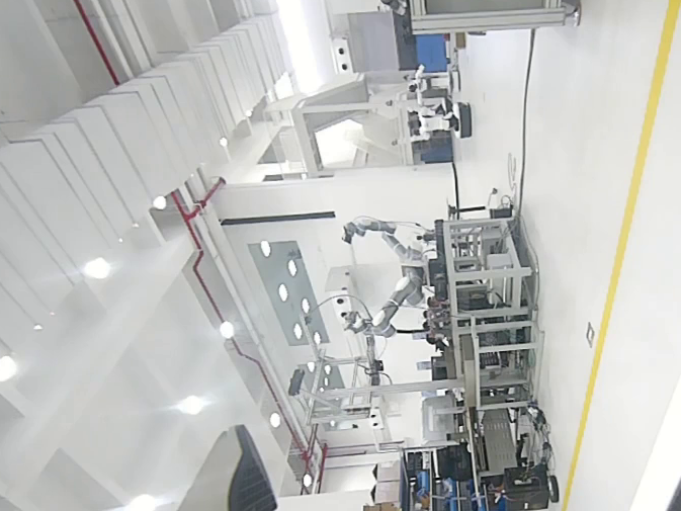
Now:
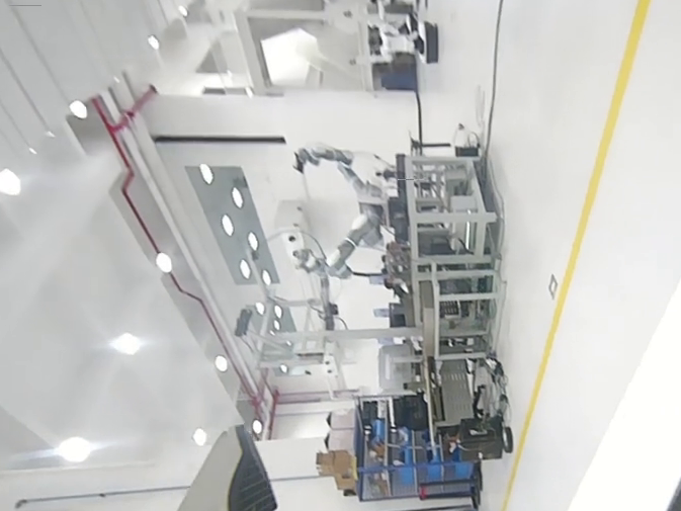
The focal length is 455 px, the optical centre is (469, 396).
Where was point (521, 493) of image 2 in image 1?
out of view
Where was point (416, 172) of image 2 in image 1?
[454, 234]
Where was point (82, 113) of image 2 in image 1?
[162, 205]
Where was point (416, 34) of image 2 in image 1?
[451, 114]
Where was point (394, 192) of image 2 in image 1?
[433, 254]
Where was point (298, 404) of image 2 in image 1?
[345, 457]
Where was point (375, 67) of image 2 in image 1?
[415, 145]
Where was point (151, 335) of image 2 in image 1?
[213, 396]
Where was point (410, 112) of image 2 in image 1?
[447, 182]
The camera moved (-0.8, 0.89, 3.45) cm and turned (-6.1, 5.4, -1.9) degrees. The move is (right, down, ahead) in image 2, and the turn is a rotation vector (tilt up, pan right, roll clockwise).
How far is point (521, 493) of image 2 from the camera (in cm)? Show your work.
Same point in image 1: out of view, so can't triangulate
Depth ≈ 387.3 cm
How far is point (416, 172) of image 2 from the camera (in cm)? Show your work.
Same point in image 1: (454, 234)
Lens distortion: small
Corrected for the turn = (454, 234) rotated by (6.1, -5.4, 1.9) degrees = (416, 174)
Parallax in y = 174 - 172 = 2 px, too small to triangulate
Depth ≈ 438.0 cm
